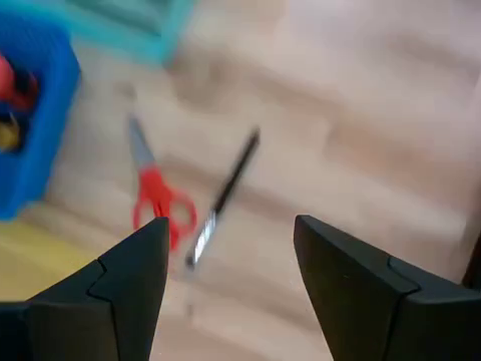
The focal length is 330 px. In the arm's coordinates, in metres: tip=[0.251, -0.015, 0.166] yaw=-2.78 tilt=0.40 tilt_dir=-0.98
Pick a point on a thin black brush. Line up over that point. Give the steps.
Thin black brush: pixel (224, 196)
Spot straight below the gripper: (239, 206)
Error right in the picture ≈ -0.013 m
Error up in the picture ≈ 0.009 m
Picture right, in the arm's axes = (cos(yaw), sin(yaw)) = (cos(-2.78), sin(-2.78)) = (-0.935, -0.354)
Picture up, in the arm's axes = (-sin(yaw), cos(yaw)) = (0.354, -0.935)
Move = error right × picture right + error up × picture up = -0.013 × (-0.935, -0.354) + 0.009 × (0.354, -0.935) = (0.015, -0.004) m
New position = tip + move = (0.251, -0.015) + (0.015, -0.004) = (0.266, -0.019) m
Length of the move = √(0.015² + (-0.004)²) = 0.016 m
Lined up already (within 0.02 m)? 0.016 < 0.02, so yes
